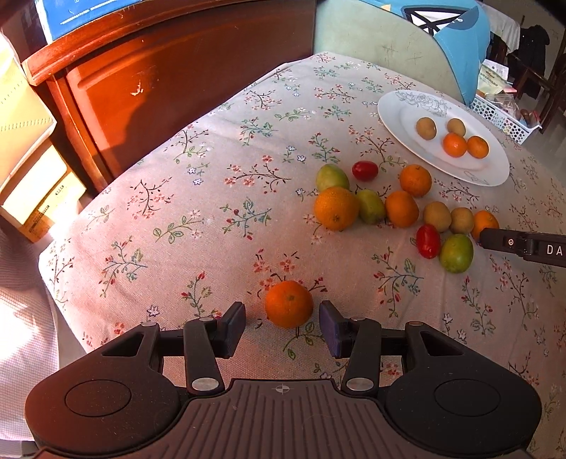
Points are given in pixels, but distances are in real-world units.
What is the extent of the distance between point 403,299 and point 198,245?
0.161 m

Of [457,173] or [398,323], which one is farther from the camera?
[457,173]

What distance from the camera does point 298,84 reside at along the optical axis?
34.0 centimetres

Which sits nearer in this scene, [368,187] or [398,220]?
[398,220]

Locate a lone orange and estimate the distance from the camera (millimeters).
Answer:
(289, 303), 151 millimeters

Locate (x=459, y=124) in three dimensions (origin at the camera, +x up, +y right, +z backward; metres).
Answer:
(0.160, 0.235, -0.269)

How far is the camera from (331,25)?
0.375m

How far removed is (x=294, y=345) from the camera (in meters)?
0.160

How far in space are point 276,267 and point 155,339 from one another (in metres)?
0.118

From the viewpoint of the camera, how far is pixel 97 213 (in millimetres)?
217

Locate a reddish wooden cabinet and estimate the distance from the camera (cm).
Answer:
(148, 89), 22.2 cm

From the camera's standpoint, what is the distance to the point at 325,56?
40.6 cm

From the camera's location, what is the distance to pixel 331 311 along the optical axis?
4.79 inches

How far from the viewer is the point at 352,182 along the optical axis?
0.242m

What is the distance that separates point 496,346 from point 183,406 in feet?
0.746

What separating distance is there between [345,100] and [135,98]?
271 millimetres

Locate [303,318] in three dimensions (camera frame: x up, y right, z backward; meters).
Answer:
(-0.045, 0.012, -0.156)

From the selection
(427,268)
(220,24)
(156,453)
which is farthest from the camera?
(220,24)

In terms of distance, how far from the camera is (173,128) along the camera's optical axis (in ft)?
0.930
